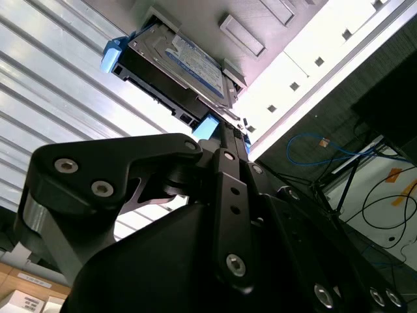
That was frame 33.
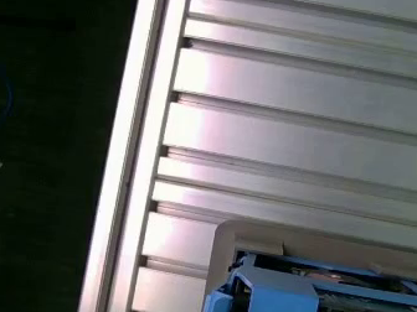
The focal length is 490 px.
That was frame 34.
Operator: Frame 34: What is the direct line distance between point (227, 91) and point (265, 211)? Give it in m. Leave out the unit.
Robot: 0.090
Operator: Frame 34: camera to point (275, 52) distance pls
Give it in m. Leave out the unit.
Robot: 0.352
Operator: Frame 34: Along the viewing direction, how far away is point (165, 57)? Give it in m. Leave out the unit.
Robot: 0.360
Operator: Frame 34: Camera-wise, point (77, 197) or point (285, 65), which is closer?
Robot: point (285, 65)
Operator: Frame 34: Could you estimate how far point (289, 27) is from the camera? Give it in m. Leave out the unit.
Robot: 0.352
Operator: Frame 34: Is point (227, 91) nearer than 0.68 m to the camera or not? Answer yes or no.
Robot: yes
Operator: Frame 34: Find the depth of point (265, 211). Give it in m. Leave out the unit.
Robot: 0.344
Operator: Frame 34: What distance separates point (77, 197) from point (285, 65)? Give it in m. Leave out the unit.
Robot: 0.953
